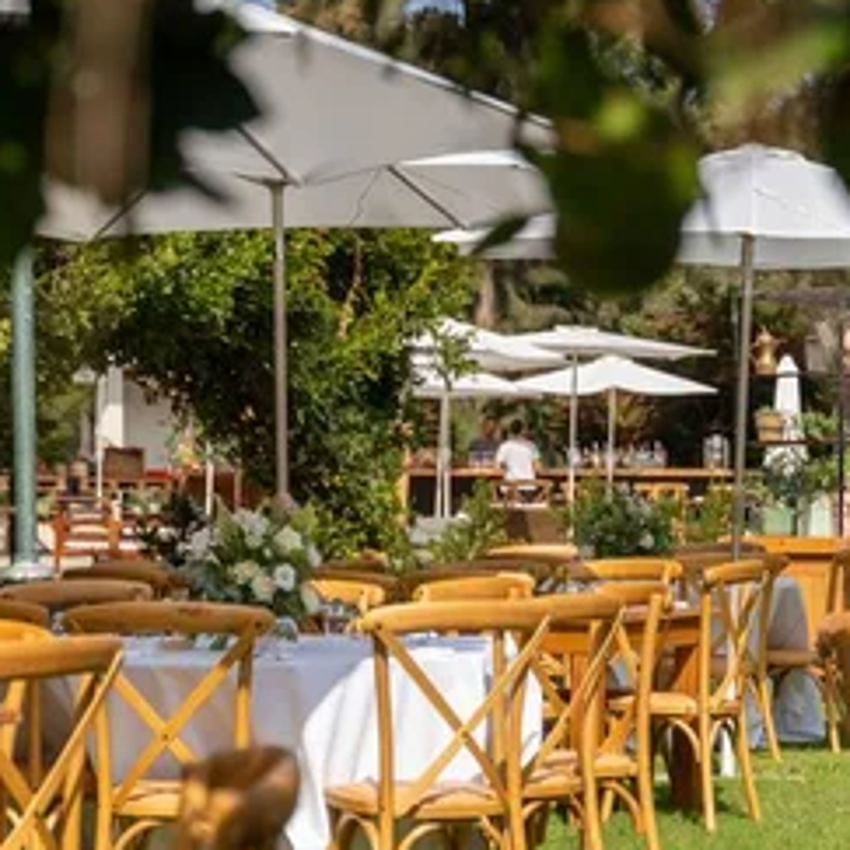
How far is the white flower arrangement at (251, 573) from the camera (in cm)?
755.1
